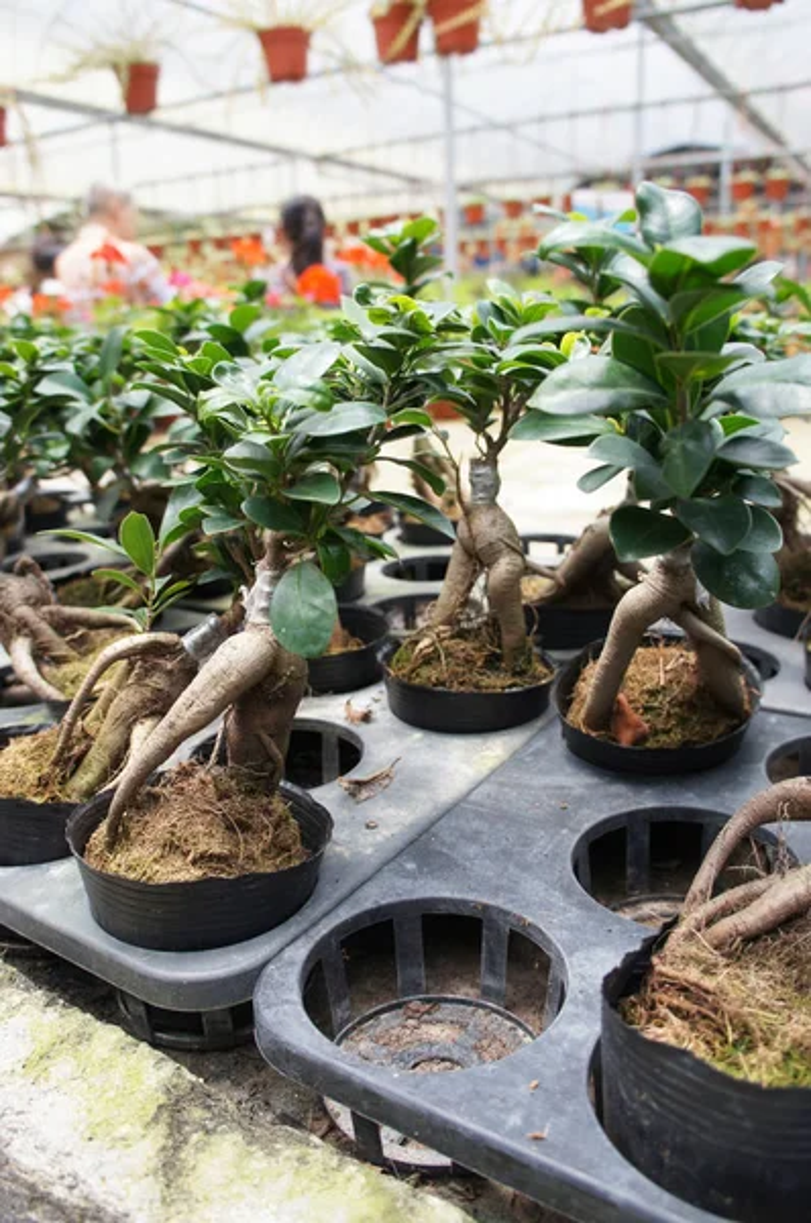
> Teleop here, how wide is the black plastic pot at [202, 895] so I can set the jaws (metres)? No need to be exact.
approx. 0.10 m
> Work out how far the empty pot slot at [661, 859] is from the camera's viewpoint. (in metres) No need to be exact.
approx. 0.85 m
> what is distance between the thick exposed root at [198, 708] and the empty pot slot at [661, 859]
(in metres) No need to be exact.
approx. 0.30 m
